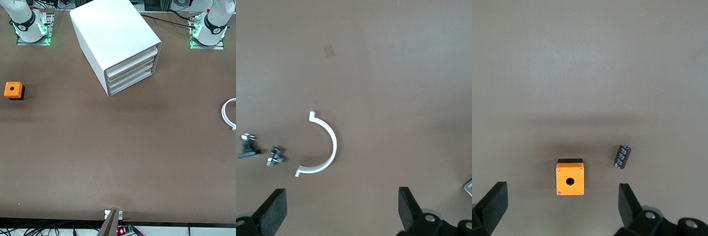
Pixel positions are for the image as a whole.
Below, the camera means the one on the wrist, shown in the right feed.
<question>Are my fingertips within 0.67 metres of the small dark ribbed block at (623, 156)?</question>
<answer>Yes</answer>
